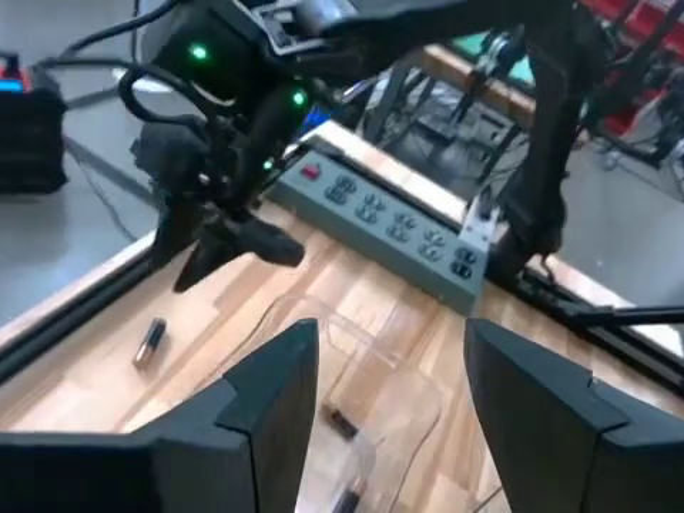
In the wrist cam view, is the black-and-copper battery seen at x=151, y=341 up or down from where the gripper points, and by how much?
Down: 6.4 in.
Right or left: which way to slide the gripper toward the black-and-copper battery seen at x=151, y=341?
Left.
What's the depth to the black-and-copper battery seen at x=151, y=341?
17.0 in.
